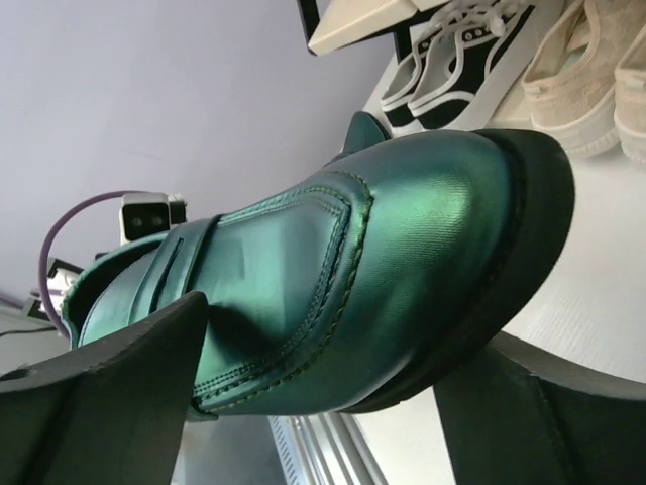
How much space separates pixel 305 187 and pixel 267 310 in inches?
1.55

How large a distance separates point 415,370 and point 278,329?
41 millimetres

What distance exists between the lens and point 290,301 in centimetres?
11.1

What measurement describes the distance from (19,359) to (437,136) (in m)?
1.018

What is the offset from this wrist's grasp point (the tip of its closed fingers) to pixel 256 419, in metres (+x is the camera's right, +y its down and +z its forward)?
(-0.120, 0.306, 0.590)

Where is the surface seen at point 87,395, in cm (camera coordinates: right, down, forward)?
(-4.3, 2.7, 7.1)

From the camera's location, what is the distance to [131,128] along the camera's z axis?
786mm

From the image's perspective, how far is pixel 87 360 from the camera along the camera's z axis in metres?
0.082

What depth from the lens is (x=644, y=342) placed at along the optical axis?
0.301 meters

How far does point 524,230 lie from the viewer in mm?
76

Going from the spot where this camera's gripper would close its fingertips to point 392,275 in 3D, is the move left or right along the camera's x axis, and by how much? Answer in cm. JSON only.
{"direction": "right", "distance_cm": 1.9}

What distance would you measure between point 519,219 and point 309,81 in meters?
0.863

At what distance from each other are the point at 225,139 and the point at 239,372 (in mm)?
798

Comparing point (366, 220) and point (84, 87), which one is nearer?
point (366, 220)

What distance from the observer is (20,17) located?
2.186 ft

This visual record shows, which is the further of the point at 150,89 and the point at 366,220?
the point at 150,89

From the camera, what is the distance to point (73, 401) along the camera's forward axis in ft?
0.220

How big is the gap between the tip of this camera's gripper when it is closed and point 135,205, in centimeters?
27.8

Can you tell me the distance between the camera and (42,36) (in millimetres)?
686

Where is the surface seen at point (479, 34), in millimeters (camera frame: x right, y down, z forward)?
(185, -248, 460)

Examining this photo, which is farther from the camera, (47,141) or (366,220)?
(47,141)

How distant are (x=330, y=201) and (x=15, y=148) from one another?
2.859 ft

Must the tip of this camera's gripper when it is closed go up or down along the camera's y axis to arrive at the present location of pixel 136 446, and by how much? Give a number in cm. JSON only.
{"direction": "down", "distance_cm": 2.6}

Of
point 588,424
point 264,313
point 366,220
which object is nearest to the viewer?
point 588,424

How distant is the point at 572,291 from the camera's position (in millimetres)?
359

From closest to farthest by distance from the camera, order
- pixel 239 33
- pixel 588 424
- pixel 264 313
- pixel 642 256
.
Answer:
pixel 588 424, pixel 264 313, pixel 642 256, pixel 239 33

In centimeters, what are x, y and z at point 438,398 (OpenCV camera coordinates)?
(3.7, 4.9, 12.8)
